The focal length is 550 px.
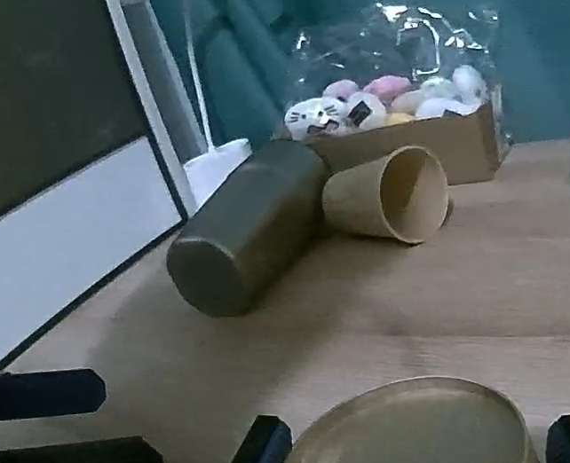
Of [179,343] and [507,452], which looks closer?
[507,452]

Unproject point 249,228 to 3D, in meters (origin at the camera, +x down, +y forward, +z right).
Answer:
(-0.002, 0.389, -0.026)

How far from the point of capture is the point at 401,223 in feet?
1.321

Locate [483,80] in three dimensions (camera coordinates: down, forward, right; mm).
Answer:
(-153, 499, 188)

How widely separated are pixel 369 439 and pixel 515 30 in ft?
1.699

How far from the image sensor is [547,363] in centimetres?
21.6

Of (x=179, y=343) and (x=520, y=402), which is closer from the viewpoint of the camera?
(x=520, y=402)

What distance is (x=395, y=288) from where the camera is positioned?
34.0cm

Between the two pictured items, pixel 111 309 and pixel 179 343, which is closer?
pixel 179 343

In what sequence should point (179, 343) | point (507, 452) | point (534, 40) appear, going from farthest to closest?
point (534, 40), point (179, 343), point (507, 452)

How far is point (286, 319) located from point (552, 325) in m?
0.176

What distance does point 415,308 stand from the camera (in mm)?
309

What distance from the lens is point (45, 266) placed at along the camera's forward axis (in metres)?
0.561

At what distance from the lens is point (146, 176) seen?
26.49 inches

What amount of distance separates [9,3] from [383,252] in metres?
0.506

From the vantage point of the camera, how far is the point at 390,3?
0.548 meters

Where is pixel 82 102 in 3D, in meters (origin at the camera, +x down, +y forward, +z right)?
(-0.152, 0.605, -0.246)

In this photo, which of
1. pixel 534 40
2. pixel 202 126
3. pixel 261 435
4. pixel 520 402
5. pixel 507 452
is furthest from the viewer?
pixel 202 126

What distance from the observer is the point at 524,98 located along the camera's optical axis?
0.519m

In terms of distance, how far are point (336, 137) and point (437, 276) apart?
0.221 meters

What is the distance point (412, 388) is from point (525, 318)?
167mm

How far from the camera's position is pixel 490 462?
87 millimetres

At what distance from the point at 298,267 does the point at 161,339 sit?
12.3 centimetres
